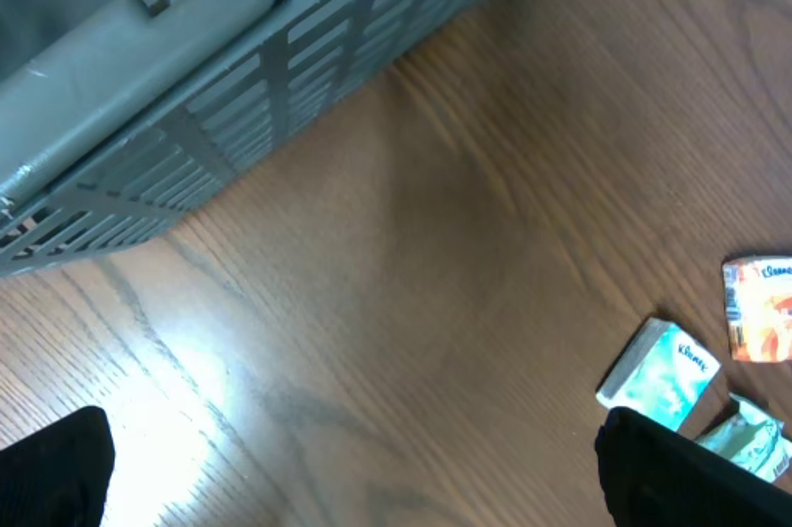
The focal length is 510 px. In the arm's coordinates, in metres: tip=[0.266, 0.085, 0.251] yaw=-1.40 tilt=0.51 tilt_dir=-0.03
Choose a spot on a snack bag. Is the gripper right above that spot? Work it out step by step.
Snack bag: at (769, 281)
Where the gripper would land: (307, 324)
Offset right in the picture: about 0.325 m
Offset up in the picture: about 0.033 m
Picture right, in the arm's axes = (cos(yaw), sin(yaw)) = (cos(-1.40), sin(-1.40)) = (0.170, -0.985)
Picture up, in the arm's axes = (-sin(yaw), cos(yaw)) = (0.985, 0.170)
Move = offset right * picture right + offset up * picture up = 0.325 * (0.170, -0.985) + 0.033 * (0.985, 0.170) = (0.088, -0.315) m
New position = tip + move = (0.266, 0.085) + (0.088, -0.315) = (0.354, -0.230) m
Distance to move = sqrt(0.088^2 + (-0.315)^2) = 0.327 m
Lined up (within 0.02 m)? 0.327 >= 0.02, so no
